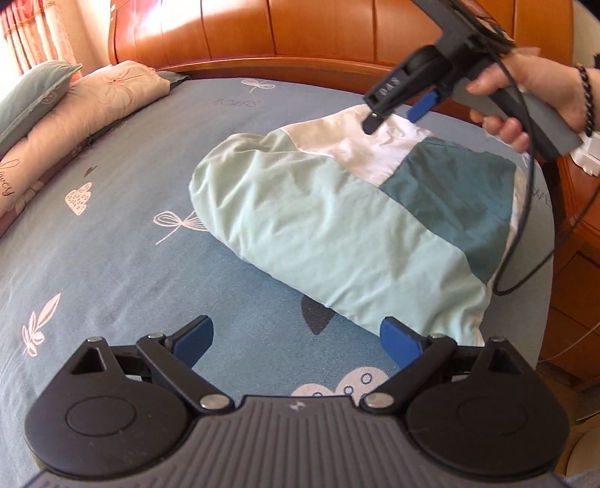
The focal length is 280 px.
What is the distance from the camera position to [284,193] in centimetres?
24.6

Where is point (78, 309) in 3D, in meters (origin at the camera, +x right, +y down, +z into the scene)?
(-0.283, 0.070, 0.274)

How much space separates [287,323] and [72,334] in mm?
271

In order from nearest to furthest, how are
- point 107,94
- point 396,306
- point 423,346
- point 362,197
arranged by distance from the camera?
1. point 423,346
2. point 396,306
3. point 362,197
4. point 107,94

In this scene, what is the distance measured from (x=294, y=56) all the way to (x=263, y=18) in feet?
0.451

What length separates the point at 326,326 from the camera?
238 mm

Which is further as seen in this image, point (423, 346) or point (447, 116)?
point (447, 116)

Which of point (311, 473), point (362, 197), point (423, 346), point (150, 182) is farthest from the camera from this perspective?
point (150, 182)

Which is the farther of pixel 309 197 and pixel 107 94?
pixel 107 94

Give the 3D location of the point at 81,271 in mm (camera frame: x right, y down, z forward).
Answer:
(-313, 23, 316)

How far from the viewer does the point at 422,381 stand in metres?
0.067

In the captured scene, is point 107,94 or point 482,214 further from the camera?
point 107,94

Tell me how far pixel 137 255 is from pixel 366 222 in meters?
0.281

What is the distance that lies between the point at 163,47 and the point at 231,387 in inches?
43.04

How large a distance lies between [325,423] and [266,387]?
0.175m

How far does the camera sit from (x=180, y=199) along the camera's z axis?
373 millimetres

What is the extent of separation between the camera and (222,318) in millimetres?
253

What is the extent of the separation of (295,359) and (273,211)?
127mm

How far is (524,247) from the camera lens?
25.2cm

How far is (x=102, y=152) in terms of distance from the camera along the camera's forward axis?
21.99 inches

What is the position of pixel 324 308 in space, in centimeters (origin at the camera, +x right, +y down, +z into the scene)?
(2.4, 4.7, 24.8)

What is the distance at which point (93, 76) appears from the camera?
54.2 centimetres

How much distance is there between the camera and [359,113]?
1.130 ft
